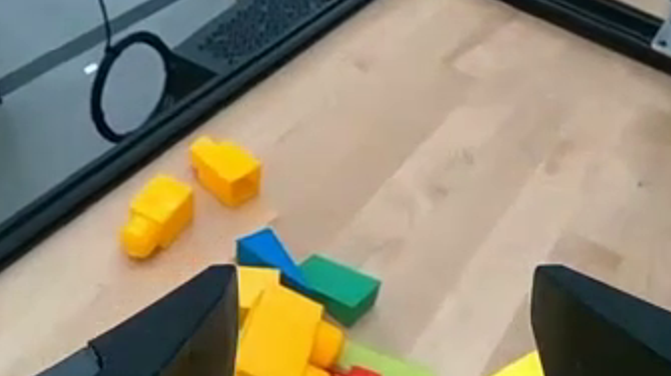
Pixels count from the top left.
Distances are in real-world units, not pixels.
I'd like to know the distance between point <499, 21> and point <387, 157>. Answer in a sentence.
I'd say 27.1cm.
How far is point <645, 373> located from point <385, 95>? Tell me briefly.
55.1cm or so.
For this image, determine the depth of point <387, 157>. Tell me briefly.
Maybe 56.0cm.
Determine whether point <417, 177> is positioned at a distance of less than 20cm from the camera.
no
